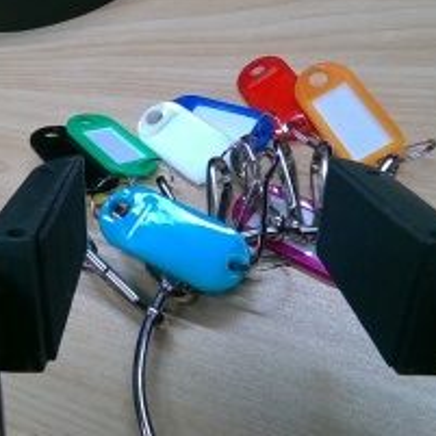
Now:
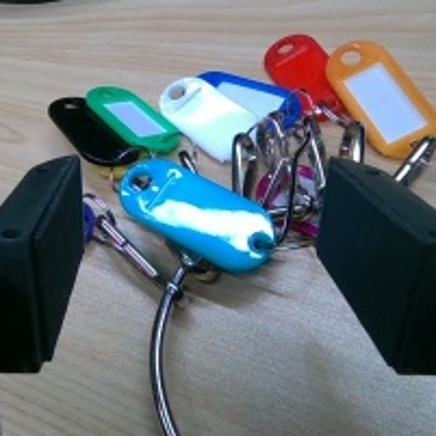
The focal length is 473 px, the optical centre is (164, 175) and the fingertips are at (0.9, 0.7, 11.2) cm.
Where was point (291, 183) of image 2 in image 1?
[264, 204]
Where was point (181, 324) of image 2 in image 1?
[162, 346]
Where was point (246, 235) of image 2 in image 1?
[222, 256]
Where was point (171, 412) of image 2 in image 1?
[154, 431]
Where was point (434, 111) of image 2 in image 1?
[398, 128]
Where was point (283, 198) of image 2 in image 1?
[256, 219]
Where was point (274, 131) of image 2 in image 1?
[246, 154]
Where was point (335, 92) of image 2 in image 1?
[304, 112]
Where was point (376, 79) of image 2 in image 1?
[342, 98]
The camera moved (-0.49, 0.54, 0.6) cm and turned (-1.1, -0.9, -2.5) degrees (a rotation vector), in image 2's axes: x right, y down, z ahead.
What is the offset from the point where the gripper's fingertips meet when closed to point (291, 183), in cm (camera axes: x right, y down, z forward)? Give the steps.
In image 1: (264, 204)
Lens distortion: small
With the camera's turn undone = (264, 204) rotated by (1.1, 0.9, 2.5) degrees = (271, 199)
Disparity in x = 271 - 291 = -20 px
Pixels from centre = 271 - 164 = 107 px
Depth = (focal length · move right - pixels from centre · move ahead) / disparity = (473 · (-0.49) - 107 · 0.6) / (-20) = (-231.77 - 64.2) / (-20) = -295.97 / (-20) = 14.8 cm
Right of the camera = (x - centre x) · depth / focal length = (291 - 164) · 14.8 / 473 = 4.0 cm
Down from the camera = (y - centre y) · depth / focal length = (183 - 175) · 14.8 / 473 = 0.3 cm
From the fingertips = (right, down, depth) - fingertips = (4.0, 0.3, 14.8) - (0.9, 0.7, 11.2) = (3.1, -0.4, 3.6) cm
Would closing now pinch that exact spot? no
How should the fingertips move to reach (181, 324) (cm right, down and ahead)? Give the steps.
In image 1: (162, 346)
Lens distortion: small
With the camera's turn undone = (162, 346) rotated by (1.1, 0.9, 2.5) degrees = (162, 336)
Disparity in x = 162 - 181 = -19 px
Pixels from centre = 162 - 164 = -2 px
Depth = (focal length · move right - pixels from centre · move ahead) / disparity = (473 · (-0.49) - (-2) · 0.6) / (-19) = (-231.77 - (-1.2)) / (-19) = -230.57 / (-19) = 12.1 cm
Right of the camera = (x - centre x) · depth / focal length = (181 - 164) · 12.1 / 473 = 0.4 cm
Down from the camera = (y - centre y) · depth / focal length = (324 - 175) · 12.1 / 473 = 3.8 cm
From the fingertips = (right, down, depth) - fingertips = (0.4, 3.8, 12.1) - (0.9, 0.7, 11.2) = (-0.5, 3.1, 0.9) cm
Would closing now pinch that exact spot? no
